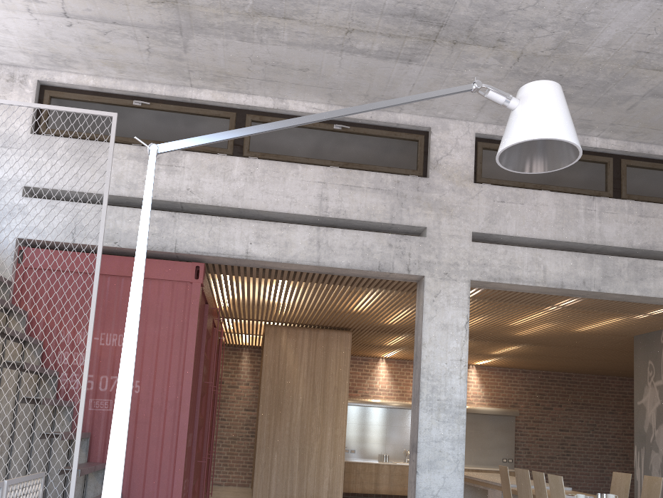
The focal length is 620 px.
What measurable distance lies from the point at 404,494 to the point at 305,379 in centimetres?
438

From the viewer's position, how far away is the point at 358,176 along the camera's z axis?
23.5 feet

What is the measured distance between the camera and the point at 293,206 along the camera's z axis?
6981mm

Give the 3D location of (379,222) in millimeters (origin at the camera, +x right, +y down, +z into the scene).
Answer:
(537, -283, 7072)

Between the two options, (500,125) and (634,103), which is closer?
(634,103)

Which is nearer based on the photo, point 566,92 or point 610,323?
point 566,92

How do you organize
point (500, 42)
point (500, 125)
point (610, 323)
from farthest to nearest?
point (610, 323)
point (500, 125)
point (500, 42)

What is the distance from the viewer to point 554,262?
7.20m

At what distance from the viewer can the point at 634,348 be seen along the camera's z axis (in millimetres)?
9716

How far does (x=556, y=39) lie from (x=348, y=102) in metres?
2.27

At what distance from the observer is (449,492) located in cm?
633

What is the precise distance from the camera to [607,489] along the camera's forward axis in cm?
1442

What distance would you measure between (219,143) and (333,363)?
4.67 m

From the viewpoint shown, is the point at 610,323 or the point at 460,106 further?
the point at 610,323

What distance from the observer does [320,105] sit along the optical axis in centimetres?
735

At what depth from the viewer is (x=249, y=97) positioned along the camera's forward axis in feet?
23.8

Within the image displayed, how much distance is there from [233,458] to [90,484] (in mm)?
7968

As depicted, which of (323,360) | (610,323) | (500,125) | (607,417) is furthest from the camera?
(607,417)

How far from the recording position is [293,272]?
7189 millimetres

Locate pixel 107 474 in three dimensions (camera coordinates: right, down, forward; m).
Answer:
(-0.94, 0.94, 2.50)

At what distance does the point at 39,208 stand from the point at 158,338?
181 cm

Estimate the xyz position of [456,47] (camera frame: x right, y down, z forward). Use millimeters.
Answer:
(1170, -1865, 6232)

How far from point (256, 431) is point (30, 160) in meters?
8.14
